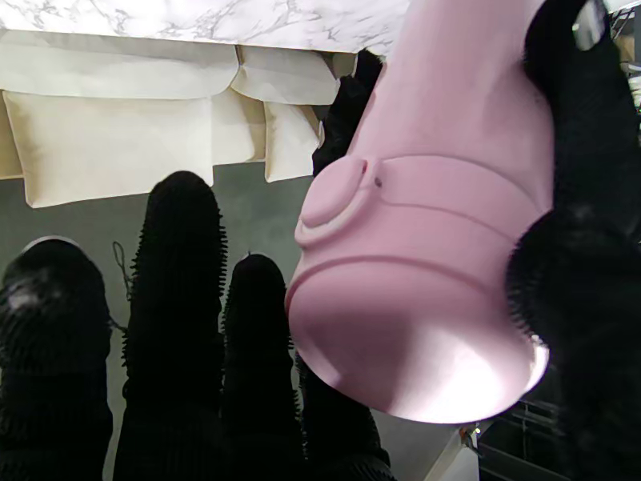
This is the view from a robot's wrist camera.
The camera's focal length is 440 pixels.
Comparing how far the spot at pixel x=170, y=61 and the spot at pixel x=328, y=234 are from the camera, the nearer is the spot at pixel x=328, y=234.
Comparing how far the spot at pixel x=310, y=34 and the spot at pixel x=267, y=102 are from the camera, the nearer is the spot at pixel x=310, y=34.
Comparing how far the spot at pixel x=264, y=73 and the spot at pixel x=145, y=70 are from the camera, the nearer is the spot at pixel x=145, y=70.
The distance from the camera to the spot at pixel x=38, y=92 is 51.8 cm.
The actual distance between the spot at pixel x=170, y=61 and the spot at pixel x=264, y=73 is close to 18.2 cm.
